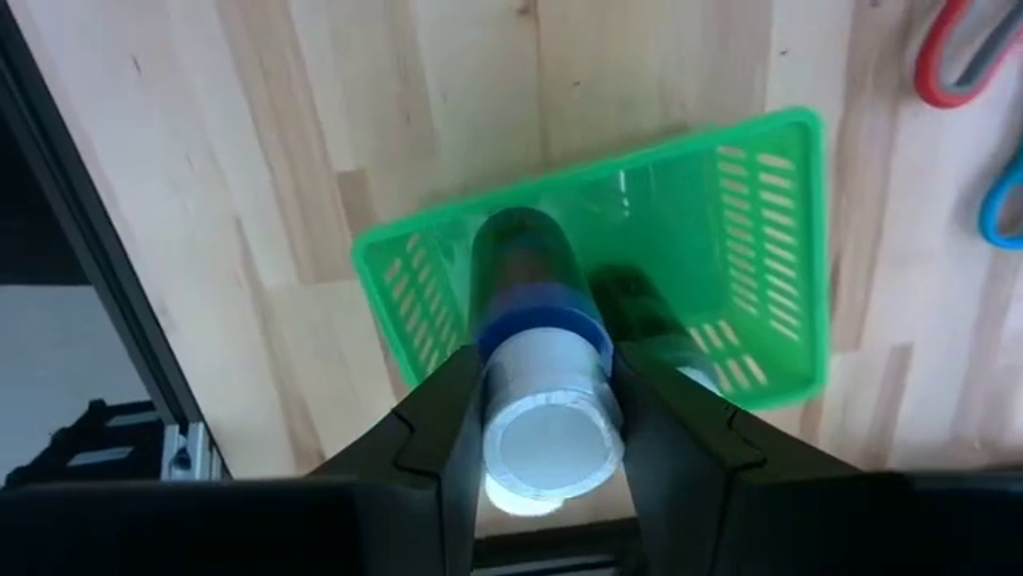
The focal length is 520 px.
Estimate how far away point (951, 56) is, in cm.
20.2
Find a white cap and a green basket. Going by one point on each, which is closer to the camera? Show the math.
White cap: pixel (552, 440), depth ≈ 9.2 cm
Green basket: pixel (697, 208), depth ≈ 22.5 cm
Depths: 9.2 < 22.5
Closer: white cap
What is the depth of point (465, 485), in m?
0.078
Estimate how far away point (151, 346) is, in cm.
24.2
